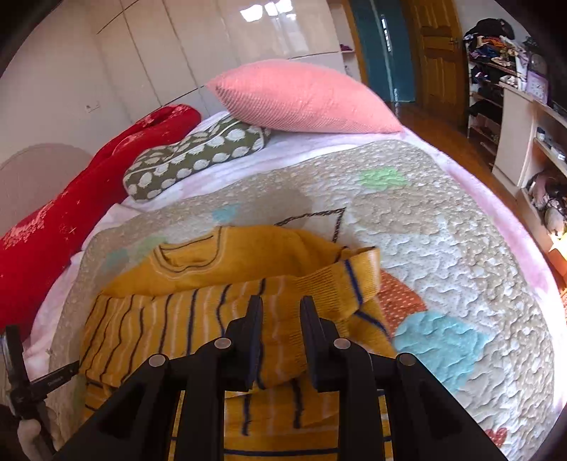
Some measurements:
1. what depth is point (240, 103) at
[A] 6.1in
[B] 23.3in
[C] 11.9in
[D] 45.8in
C
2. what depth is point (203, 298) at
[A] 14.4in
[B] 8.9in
B
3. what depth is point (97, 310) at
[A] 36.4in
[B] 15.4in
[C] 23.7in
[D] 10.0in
D
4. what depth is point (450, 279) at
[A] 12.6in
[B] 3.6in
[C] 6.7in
C
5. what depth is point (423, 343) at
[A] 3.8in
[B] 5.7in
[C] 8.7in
B
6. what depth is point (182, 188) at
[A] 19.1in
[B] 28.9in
A
